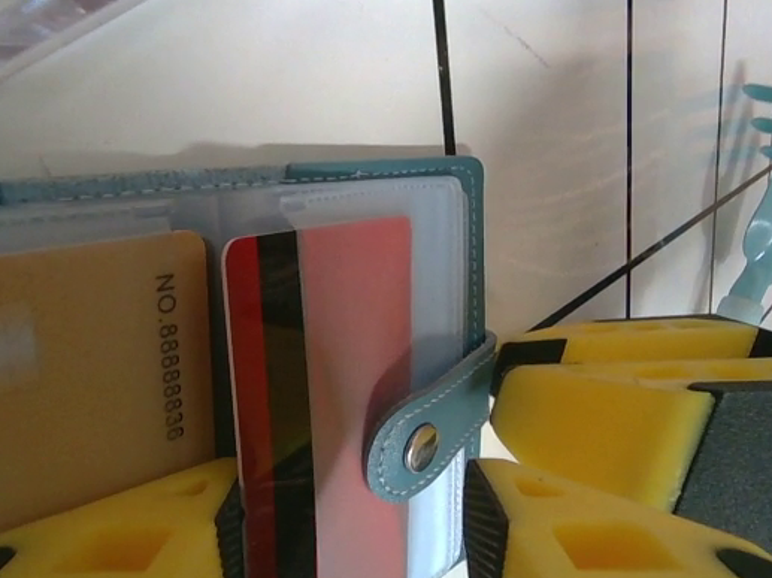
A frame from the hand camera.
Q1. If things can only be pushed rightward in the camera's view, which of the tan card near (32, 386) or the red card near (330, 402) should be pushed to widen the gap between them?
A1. the red card

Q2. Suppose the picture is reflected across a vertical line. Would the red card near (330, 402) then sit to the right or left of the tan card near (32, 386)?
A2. left

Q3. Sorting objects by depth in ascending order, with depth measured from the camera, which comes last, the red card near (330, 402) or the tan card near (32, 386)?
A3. the red card

